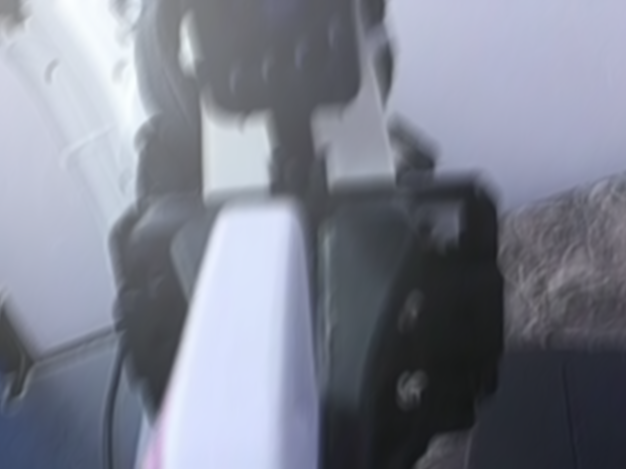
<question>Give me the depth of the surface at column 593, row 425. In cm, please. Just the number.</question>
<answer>43.0</answer>
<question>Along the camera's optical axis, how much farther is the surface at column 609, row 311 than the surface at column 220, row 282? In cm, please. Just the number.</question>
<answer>46.0</answer>
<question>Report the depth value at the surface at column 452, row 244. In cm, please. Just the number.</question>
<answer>19.9</answer>
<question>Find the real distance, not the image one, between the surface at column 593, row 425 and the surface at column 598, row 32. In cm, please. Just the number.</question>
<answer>44.7</answer>
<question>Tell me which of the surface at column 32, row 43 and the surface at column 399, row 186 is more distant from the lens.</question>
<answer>surface at column 32, row 43</answer>
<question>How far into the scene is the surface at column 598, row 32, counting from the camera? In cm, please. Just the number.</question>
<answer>71.8</answer>
